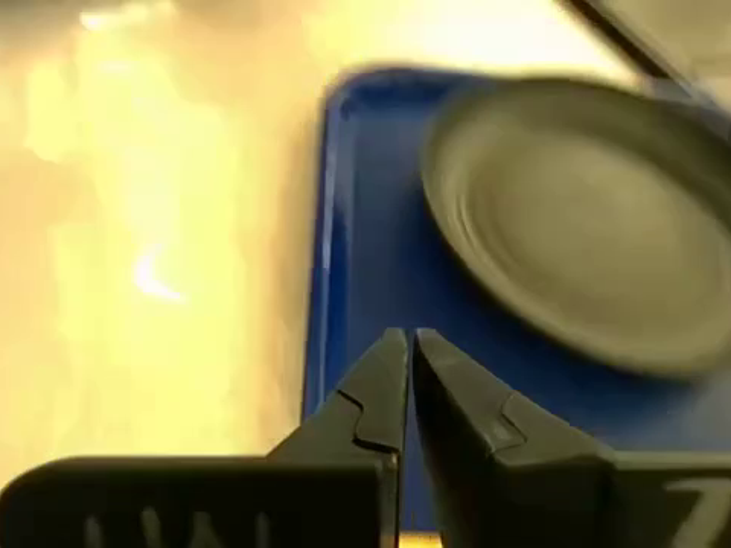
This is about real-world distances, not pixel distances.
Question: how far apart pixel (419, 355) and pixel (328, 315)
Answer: ~17.9cm

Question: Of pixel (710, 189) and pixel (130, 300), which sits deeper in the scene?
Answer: Pixel (710, 189)

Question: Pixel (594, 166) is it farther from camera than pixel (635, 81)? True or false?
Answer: False

